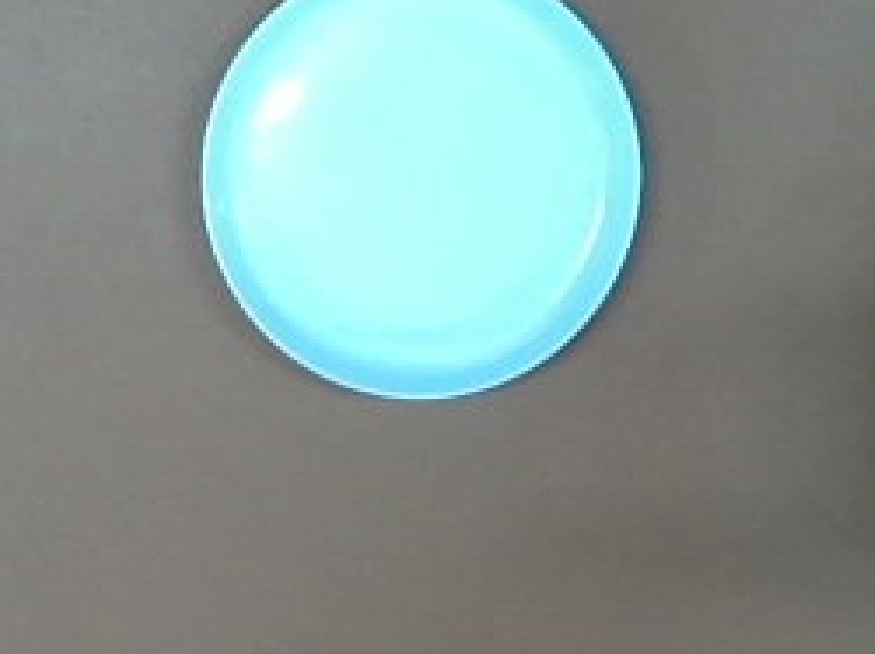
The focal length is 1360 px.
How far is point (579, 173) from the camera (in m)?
0.580
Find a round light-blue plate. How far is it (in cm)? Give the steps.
Position in the image: (425, 131)
Endpoints: (204, 176), (638, 176)
Apparent size = 638 - 204 = 434 px
Actual size ~ 18.4 cm
Distance = focal length * actual size / apparent size = 1360 * 18.4 / 434 = 57.7 cm
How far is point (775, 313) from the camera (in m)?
0.599
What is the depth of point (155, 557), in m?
0.632
